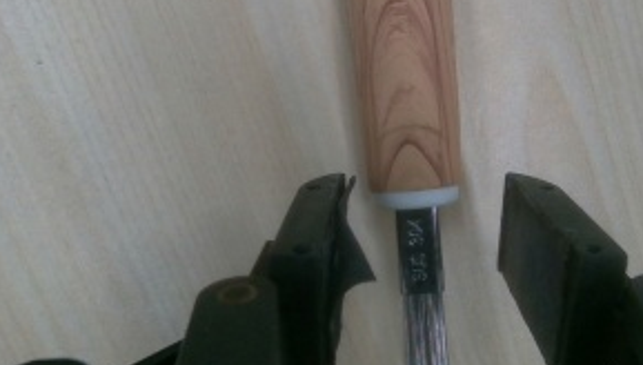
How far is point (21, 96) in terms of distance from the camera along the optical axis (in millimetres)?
128

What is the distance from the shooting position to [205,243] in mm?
134

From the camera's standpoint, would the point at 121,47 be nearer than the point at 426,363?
No

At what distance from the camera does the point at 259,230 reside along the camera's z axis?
13.3cm

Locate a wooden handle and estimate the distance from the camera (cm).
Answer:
(403,58), 10.9 cm

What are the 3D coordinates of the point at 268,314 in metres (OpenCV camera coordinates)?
(-0.007, 0.017, 0.065)

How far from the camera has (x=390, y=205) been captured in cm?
9.9

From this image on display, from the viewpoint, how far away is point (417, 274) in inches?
3.82

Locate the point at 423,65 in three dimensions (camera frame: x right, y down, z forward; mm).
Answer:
(24, -27, 109)

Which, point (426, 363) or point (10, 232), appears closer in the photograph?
point (426, 363)

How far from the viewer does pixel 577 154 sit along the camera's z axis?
0.13m

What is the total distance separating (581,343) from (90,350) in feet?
0.42

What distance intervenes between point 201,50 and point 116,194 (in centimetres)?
4.4

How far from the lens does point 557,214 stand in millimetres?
77

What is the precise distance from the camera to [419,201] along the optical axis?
10.4cm

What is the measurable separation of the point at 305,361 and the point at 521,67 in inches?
3.65

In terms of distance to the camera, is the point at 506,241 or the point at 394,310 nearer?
the point at 506,241
